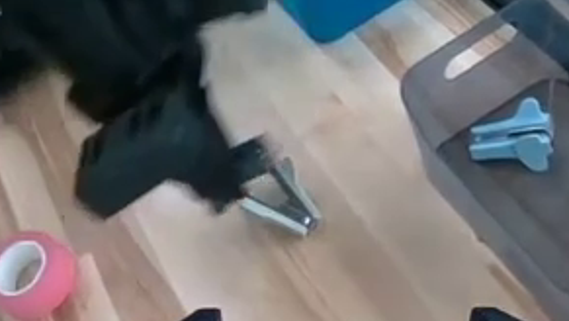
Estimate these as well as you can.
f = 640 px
How much distance separates the camera from the spot at 155,36 (mm)? A rough figure will do. 293 mm
how much further back is the spot at 448,183 compared to the spot at 151,141
[mm] A rough figure will do. 135 mm
Please tell me the depth of the spot at 167,276 as seen from the camera. [mm] A rough figure will do. 449 mm
Between the spot at 409,229 and the spot at 347,91, what's closest to the camera? the spot at 409,229
So how far away from us is the spot at 171,202 in this picture (mm)? A rough figure will do. 486 mm
